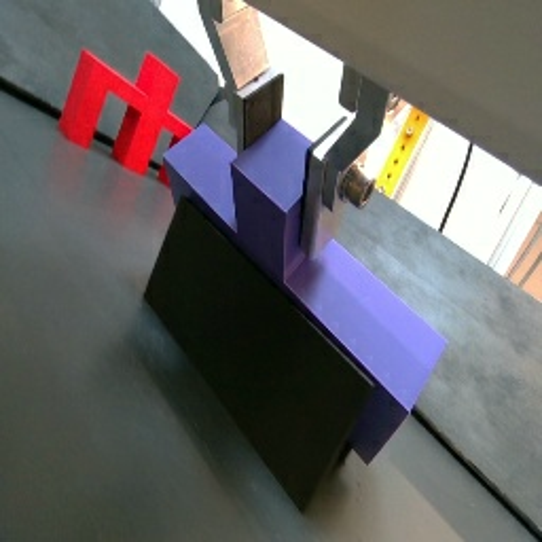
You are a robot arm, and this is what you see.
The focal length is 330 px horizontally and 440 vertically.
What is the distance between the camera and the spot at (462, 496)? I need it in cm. Roughly 24.2 centimeters from the viewpoint.
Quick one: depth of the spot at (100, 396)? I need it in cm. Looks like 11.4 centimeters.
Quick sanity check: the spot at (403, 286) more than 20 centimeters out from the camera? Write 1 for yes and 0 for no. 1
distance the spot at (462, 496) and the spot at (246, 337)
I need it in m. Looks like 0.207 meters.
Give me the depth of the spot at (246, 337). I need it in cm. Approximately 15.0 centimeters.
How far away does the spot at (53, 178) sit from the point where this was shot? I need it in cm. That's 23.5 centimeters.
